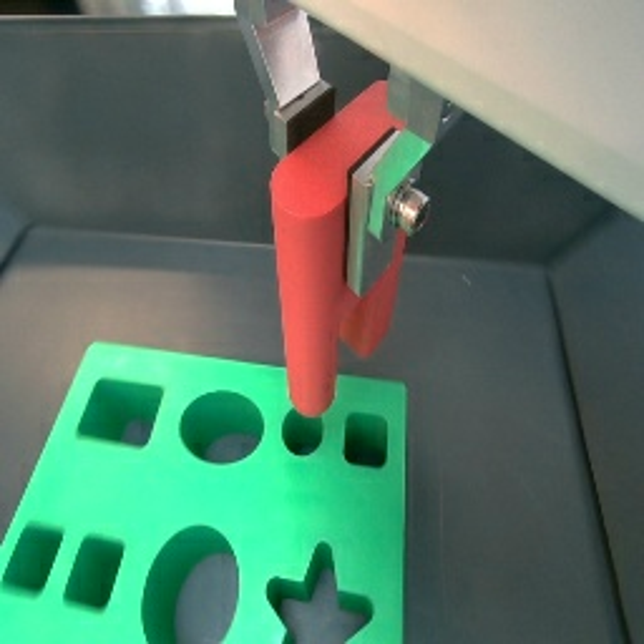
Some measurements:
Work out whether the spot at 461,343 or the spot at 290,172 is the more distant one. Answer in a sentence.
Between the spot at 461,343 and the spot at 290,172, the one lying at greater depth is the spot at 461,343.
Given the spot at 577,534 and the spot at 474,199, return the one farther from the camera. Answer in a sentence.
Of the spot at 577,534 and the spot at 474,199, the one sitting further away is the spot at 474,199.
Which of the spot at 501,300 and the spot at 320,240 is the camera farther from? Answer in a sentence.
From the camera's viewpoint, the farther of the spot at 501,300 and the spot at 320,240 is the spot at 501,300.
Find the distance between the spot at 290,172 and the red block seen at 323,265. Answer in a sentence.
The vector from the spot at 290,172 to the red block seen at 323,265 has a length of 2.4 cm.
